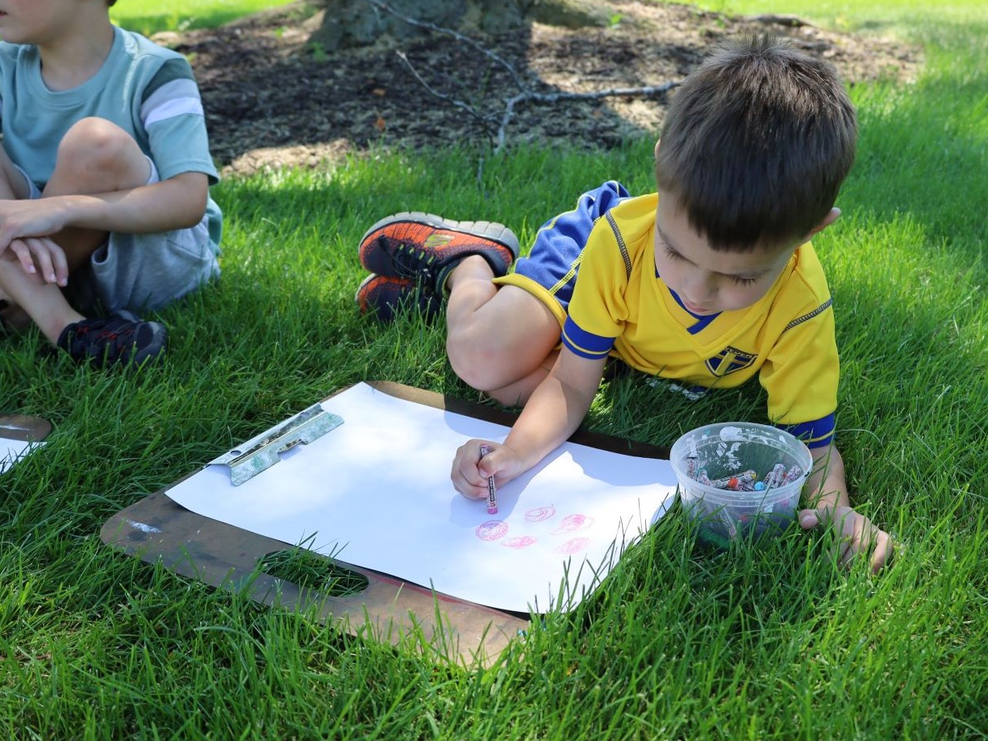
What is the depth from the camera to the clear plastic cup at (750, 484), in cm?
160.0
